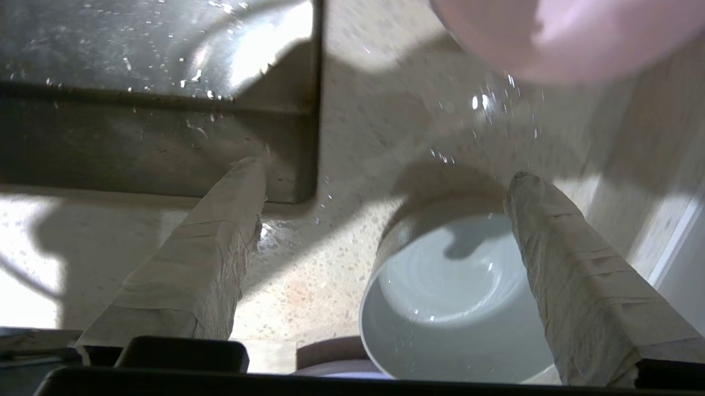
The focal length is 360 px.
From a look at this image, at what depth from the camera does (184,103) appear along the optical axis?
37.5 centimetres

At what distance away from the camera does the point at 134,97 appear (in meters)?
0.372

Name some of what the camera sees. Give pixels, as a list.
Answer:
- counter (352,231)
- pink bowl (551,32)
- pale blue-grey bowl (451,286)
- sink (153,82)

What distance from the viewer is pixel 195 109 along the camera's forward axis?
1.240 feet
